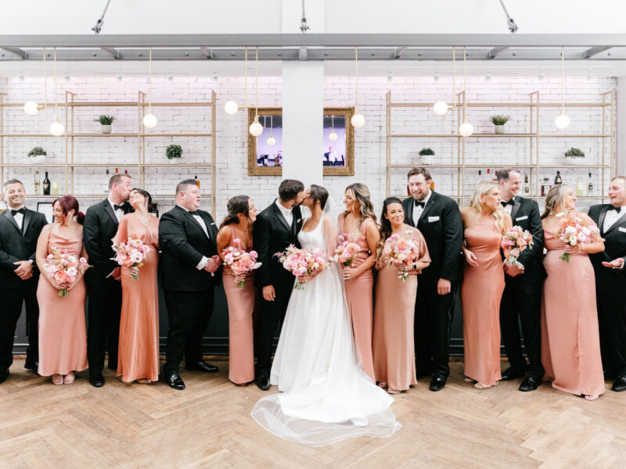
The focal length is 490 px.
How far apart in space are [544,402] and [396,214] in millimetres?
1922

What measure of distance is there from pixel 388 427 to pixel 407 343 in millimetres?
825

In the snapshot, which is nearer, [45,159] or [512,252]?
[512,252]

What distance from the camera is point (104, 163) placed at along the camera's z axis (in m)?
7.91

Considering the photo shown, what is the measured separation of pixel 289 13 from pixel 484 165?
4007mm

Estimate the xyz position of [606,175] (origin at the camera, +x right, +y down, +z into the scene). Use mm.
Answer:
(4724, -952, 7786)

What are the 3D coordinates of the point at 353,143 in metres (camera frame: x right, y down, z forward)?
(0.65, -1.48, 7.86)

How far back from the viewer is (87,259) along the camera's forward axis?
14.0 ft

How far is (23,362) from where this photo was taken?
16.2 ft

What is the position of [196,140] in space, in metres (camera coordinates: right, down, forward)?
(-1.92, -1.55, 7.92)

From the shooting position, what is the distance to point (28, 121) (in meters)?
7.91

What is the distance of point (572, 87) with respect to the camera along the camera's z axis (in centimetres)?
781

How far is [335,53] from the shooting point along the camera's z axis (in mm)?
5456

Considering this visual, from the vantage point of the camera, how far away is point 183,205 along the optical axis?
13.8 feet

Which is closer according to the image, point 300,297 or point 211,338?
point 300,297

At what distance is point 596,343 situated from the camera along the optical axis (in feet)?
13.3

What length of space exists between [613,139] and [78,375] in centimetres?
812

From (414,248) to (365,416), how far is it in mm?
1319

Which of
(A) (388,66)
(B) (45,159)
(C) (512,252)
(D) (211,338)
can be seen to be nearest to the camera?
(C) (512,252)

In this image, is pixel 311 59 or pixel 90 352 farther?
pixel 311 59

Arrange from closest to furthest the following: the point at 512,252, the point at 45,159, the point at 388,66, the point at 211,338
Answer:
1. the point at 512,252
2. the point at 211,338
3. the point at 388,66
4. the point at 45,159

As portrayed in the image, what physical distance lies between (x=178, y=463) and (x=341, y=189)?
555 centimetres

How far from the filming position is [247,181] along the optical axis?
312 inches
